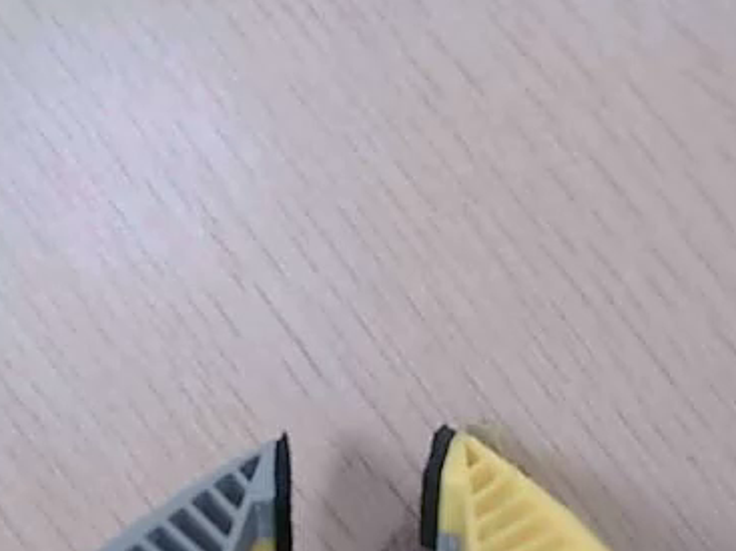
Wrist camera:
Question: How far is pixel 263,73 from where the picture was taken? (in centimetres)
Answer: 13

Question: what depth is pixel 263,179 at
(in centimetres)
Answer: 13

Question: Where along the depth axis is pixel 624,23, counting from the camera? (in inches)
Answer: 5

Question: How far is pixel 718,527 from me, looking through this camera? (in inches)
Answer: 5

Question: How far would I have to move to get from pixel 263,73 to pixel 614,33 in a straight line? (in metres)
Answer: 0.05

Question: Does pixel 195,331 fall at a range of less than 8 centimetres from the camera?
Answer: Nope

